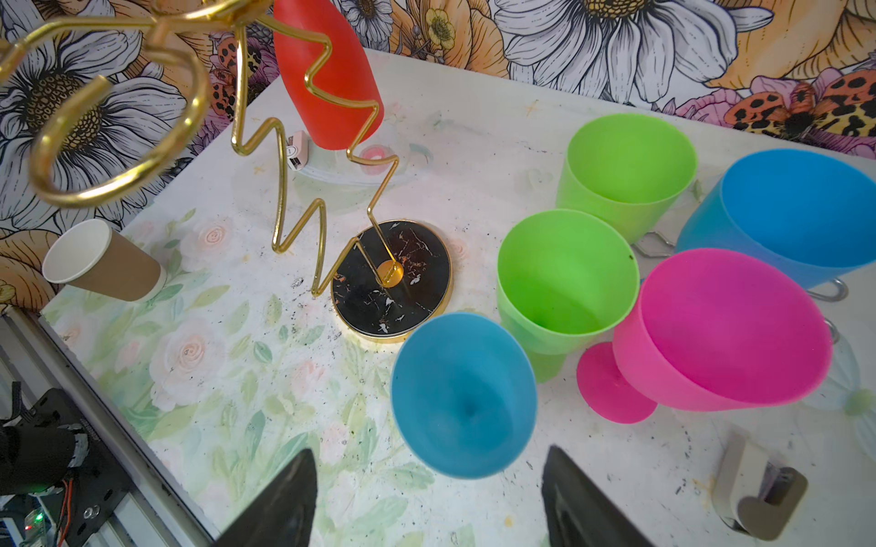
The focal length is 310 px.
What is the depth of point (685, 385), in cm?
16.0
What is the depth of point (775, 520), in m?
0.230
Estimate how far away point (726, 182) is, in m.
0.208
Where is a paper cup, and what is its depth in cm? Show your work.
Pixel: (92, 260)
Edges: (99, 293), (114, 231)
Size in pixels = sqrt((114 - 99)^2 + (293 - 231)^2) = 64 px
Actual size ≈ 7.8 cm
Distance = focal length * actual size / size in pixels = 310 * 7.8 / 64 = 37.8 cm
